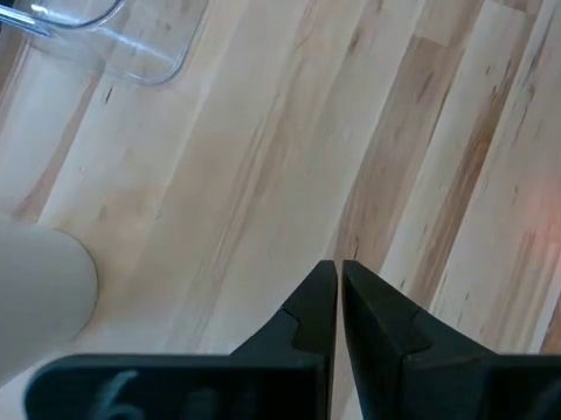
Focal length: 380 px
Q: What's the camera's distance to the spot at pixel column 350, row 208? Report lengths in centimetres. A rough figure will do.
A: Approximately 29 centimetres.
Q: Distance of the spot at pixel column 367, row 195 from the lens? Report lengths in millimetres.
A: 291 millimetres, roughly.
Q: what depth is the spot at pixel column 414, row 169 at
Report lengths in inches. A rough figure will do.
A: I'd estimate 11 inches.
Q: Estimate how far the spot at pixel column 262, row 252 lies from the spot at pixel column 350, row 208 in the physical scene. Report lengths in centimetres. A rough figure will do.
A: That's roughly 8 centimetres.
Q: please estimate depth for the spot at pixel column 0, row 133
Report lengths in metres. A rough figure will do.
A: Close to 0.32 metres.
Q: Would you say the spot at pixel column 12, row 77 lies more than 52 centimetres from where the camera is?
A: No.
